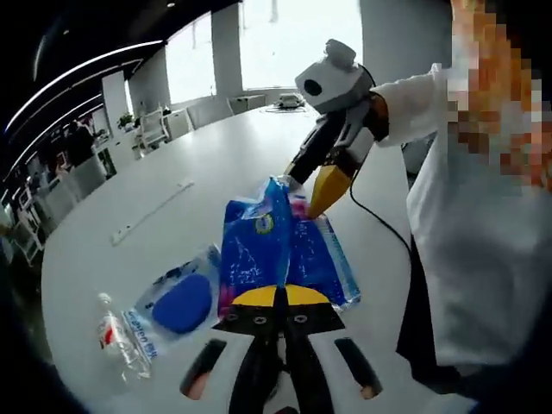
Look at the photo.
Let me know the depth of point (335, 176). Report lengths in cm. The camera is 15.3 centimetres from point (335, 176).
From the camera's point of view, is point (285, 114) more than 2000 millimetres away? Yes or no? No.
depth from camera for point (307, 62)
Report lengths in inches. 71.3 inches or so.
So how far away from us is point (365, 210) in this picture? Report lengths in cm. The camera is 36.5 centimetres from point (365, 210).
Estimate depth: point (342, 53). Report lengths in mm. The depth is 129 millimetres.
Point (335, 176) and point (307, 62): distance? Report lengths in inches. Just about 97.4 inches.
